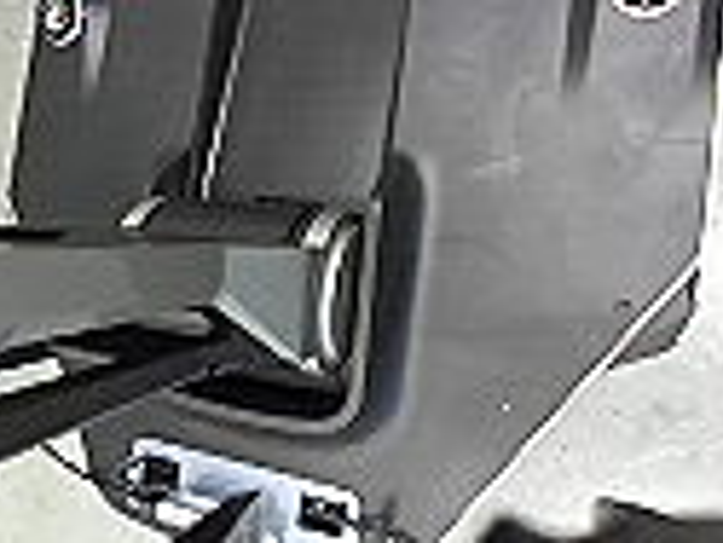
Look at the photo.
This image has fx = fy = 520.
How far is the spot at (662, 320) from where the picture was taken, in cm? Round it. It's roughly 38 cm from the lens.
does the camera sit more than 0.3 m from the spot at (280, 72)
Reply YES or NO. YES
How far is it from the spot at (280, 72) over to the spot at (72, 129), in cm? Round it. Just about 22 cm.
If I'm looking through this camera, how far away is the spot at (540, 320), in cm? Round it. 37 cm from the camera.
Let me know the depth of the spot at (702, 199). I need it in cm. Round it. Close to 35 cm.
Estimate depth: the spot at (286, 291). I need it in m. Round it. It's 0.32 m away.
